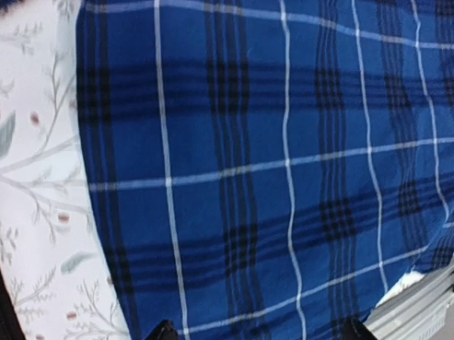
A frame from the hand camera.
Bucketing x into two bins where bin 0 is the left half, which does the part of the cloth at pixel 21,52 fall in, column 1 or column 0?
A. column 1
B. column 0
B

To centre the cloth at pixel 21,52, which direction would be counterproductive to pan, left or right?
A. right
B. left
A

